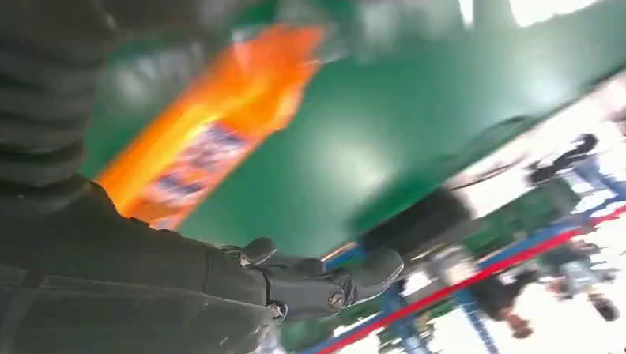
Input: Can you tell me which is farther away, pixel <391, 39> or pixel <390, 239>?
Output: pixel <390, 239>
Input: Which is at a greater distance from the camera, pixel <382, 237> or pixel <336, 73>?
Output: pixel <382, 237>
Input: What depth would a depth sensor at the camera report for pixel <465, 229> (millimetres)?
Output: 822 mm
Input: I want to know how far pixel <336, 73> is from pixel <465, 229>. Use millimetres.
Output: 613 mm
